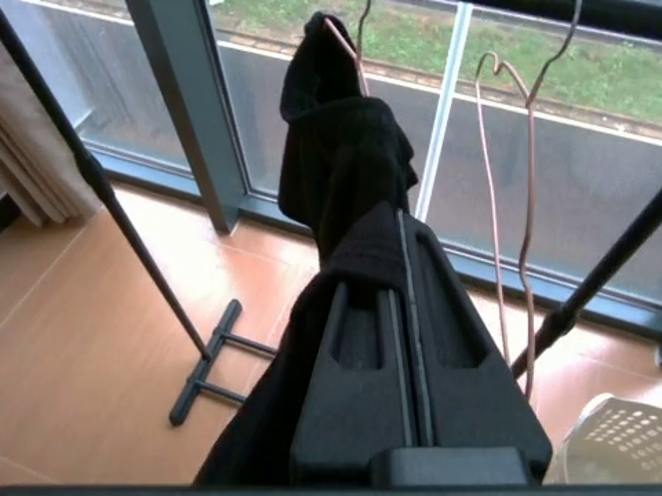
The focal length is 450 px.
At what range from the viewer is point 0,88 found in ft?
4.610

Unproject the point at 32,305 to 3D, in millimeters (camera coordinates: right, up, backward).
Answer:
(-1014, -196, -1577)

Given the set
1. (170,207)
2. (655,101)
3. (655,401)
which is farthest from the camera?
(170,207)

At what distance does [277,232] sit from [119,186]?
0.706m

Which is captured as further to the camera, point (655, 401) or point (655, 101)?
point (655, 401)

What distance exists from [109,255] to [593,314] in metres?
1.715

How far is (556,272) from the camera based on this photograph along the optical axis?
4.804 ft

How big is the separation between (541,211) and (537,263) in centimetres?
26.9

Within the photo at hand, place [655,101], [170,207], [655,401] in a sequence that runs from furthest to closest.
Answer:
1. [170,207]
2. [655,401]
3. [655,101]

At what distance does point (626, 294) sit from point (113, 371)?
1667 millimetres

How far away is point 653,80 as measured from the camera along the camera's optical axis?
2.919 feet

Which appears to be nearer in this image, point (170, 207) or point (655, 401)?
point (655, 401)

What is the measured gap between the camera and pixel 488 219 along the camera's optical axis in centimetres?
138.8

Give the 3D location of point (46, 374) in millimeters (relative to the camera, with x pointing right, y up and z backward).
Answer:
(-864, -385, -1405)

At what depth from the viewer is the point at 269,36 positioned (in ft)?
3.982

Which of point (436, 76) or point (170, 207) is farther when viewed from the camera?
point (170, 207)

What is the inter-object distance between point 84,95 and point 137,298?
0.810m

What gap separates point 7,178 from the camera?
5.290 feet

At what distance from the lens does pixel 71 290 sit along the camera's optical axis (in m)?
1.617

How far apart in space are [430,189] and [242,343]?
794 mm

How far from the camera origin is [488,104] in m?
1.078

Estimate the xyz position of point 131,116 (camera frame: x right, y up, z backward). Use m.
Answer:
(-0.746, 0.496, -1.729)

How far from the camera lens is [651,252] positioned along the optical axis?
123.9 cm
